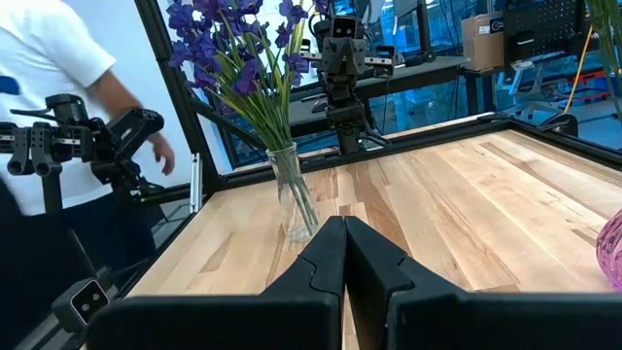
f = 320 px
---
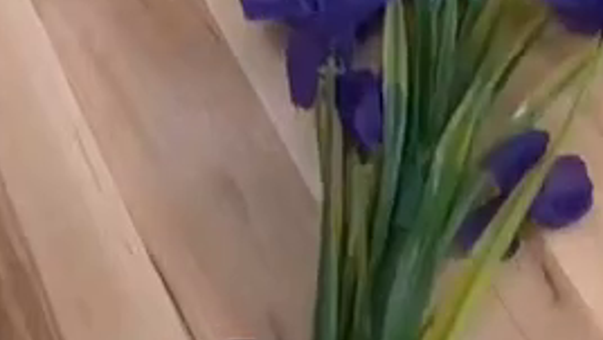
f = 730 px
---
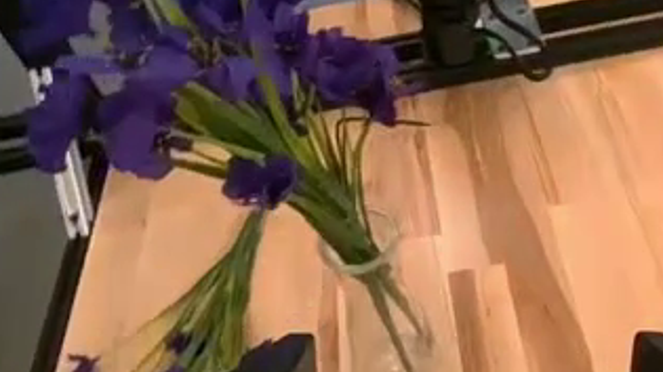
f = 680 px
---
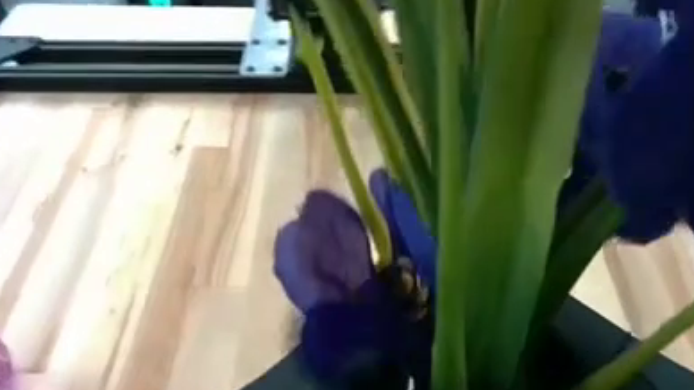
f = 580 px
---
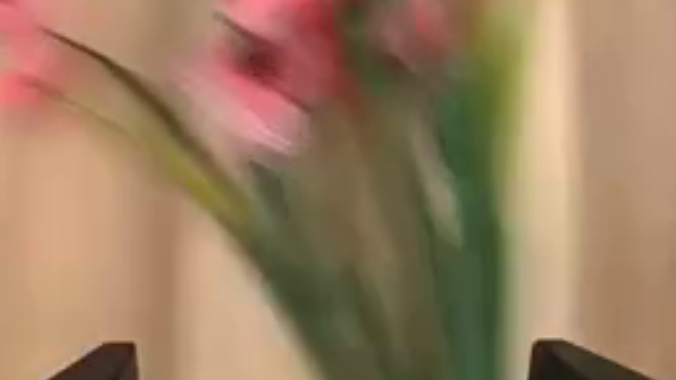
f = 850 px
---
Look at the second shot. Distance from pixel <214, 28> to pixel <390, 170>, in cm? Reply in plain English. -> That's roughly 7.1 centimeters.
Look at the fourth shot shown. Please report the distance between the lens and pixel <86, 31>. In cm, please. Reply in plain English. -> The camera is 74.5 centimeters from pixel <86, 31>.
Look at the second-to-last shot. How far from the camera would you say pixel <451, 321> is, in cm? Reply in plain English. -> Close to 7.4 centimeters.
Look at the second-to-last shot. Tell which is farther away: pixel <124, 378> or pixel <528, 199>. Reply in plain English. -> Pixel <124, 378>, by depth.
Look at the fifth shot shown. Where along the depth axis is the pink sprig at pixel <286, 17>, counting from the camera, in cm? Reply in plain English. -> I'd say 19.3 centimeters.
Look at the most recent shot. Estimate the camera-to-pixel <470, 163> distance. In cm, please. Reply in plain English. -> Estimated at 17.9 centimeters.
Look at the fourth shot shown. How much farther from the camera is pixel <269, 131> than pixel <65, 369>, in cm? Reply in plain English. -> Roughly 17.6 centimeters farther from the camera.
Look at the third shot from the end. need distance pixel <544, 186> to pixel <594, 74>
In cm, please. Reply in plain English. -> They're about 14.8 centimeters apart.
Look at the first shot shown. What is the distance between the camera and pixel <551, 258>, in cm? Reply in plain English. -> The depth is 32.4 centimeters.
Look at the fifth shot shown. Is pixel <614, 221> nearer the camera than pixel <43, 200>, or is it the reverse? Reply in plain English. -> Looks like pixel <614, 221>.
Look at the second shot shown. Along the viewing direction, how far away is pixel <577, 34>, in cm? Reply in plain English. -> That's 18.5 centimeters.
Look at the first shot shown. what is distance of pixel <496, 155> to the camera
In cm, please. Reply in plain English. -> 60.0 centimeters or so.
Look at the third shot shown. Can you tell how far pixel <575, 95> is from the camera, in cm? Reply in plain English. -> That's 61.7 centimeters.
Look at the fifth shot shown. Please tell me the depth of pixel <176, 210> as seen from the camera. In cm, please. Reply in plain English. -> 20.0 centimeters.
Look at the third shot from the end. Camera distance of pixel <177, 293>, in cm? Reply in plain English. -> That's 57.5 centimeters.
